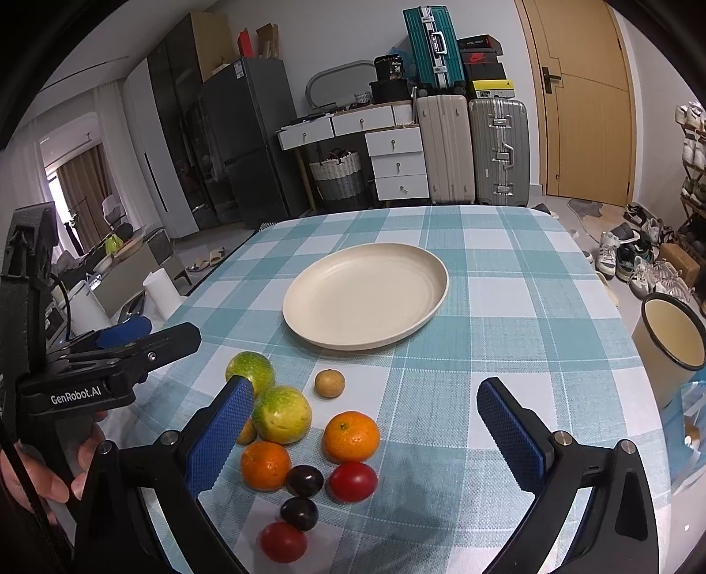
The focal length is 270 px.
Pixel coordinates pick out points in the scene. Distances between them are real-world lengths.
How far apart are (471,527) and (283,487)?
0.141 metres

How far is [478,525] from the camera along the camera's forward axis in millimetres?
123

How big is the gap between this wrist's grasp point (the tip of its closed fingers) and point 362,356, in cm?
13.6

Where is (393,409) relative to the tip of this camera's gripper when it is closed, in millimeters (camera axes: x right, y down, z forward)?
(22, 49, 82)

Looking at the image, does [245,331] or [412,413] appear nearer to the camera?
[412,413]

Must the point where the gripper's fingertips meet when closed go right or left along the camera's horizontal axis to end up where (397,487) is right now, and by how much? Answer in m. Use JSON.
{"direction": "right", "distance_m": 0.021}

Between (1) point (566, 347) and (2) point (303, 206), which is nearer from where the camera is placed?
(1) point (566, 347)

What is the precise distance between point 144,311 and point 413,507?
944 mm

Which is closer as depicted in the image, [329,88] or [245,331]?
[245,331]

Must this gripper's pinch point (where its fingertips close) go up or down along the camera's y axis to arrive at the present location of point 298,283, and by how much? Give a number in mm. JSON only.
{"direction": "up", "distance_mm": 66}

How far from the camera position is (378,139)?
144.1 cm

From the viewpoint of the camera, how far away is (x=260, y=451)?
166 mm

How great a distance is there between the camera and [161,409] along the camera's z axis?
24.5cm

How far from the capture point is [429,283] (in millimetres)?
323

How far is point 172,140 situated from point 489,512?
3.156 m

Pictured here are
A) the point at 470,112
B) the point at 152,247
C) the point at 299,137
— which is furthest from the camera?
the point at 299,137

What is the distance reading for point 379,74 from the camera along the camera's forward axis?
1197 millimetres

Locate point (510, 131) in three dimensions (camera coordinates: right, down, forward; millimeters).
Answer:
(807, -969, 1122)

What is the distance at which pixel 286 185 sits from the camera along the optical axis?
1.858 meters

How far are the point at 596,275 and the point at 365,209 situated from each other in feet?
5.716

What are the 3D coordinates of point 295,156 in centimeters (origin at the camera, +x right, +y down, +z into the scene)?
(-55.3, -116.7, 184.2)

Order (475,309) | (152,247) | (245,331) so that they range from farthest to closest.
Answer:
1. (152,247)
2. (245,331)
3. (475,309)

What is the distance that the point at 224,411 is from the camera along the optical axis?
82 millimetres

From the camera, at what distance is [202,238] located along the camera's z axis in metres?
2.425

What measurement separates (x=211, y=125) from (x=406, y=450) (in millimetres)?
2469

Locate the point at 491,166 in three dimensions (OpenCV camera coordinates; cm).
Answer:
(73.3, -81.0, 130.9)

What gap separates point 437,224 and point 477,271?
0.169m
